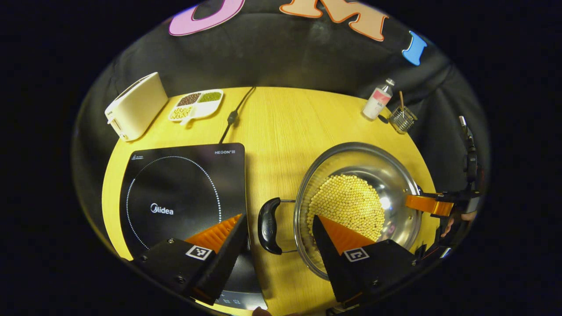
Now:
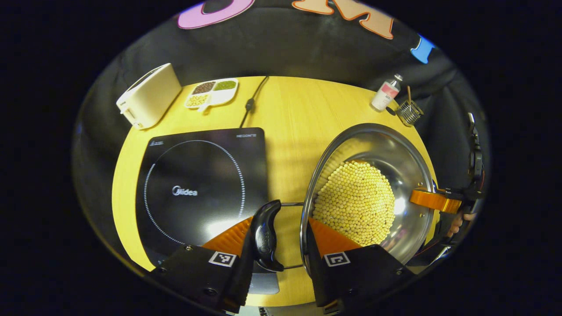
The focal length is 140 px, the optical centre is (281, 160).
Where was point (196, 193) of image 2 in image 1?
[172, 212]
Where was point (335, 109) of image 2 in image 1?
[324, 120]
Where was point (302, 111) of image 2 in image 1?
[288, 123]
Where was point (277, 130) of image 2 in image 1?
[261, 144]
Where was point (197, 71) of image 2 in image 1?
[184, 81]
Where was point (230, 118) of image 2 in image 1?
[211, 132]
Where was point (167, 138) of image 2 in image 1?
[148, 152]
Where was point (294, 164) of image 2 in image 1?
[278, 179]
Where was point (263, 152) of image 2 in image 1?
[242, 169]
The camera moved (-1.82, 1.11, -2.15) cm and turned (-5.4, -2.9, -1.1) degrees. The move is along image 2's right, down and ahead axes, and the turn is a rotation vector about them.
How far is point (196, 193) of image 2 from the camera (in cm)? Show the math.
Match in image 1: (172, 212)
Lens distortion: too large to triangulate
Depth by eye: about 18.3 cm
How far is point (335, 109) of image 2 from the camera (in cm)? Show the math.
Match in image 1: (324, 120)
Lens distortion: too large to triangulate
Depth by eye: about 35.7 cm
